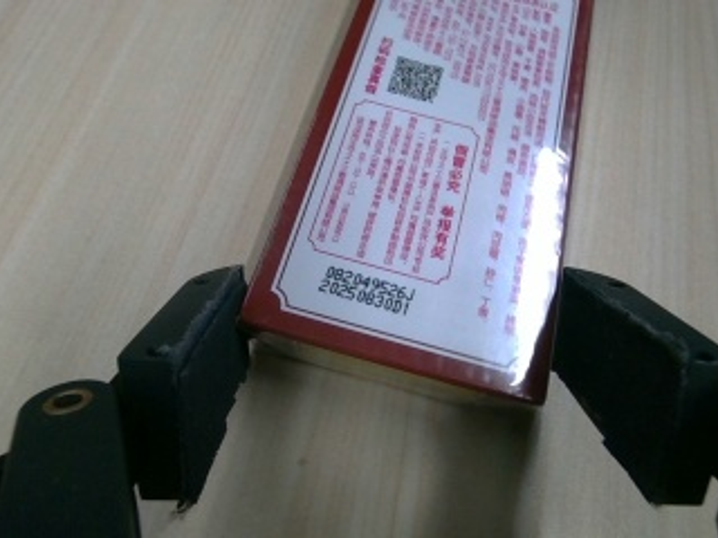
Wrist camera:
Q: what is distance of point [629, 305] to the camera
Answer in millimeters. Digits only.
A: 76
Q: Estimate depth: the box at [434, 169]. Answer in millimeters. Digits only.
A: 104
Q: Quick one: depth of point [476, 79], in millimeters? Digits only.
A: 113
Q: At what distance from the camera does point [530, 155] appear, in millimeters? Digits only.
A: 106
